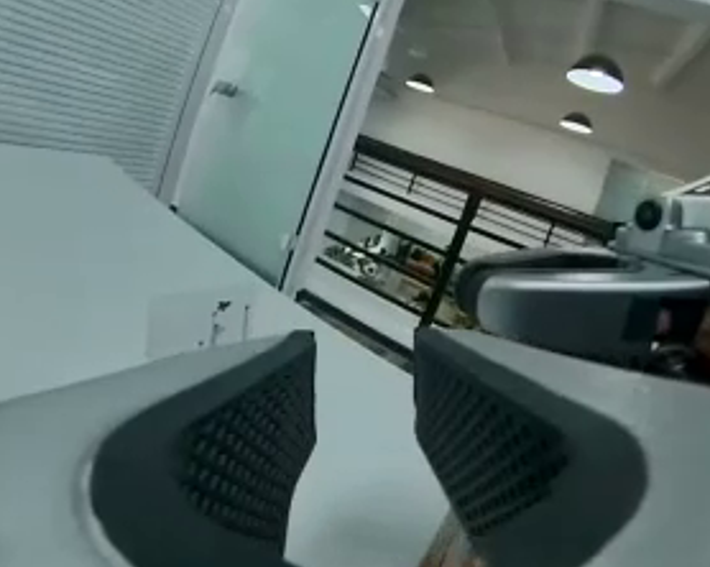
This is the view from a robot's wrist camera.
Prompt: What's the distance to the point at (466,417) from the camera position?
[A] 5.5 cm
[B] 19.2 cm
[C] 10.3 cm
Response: [C] 10.3 cm

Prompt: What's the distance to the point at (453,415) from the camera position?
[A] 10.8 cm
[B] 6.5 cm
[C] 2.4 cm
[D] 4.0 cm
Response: [A] 10.8 cm

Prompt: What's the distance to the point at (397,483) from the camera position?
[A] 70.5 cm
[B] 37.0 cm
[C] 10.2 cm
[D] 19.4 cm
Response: [B] 37.0 cm

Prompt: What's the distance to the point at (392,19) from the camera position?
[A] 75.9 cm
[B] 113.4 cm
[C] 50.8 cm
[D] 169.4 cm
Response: [D] 169.4 cm

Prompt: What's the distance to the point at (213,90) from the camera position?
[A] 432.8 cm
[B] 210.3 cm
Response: [B] 210.3 cm

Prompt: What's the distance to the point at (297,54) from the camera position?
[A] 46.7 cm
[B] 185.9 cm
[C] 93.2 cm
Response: [B] 185.9 cm

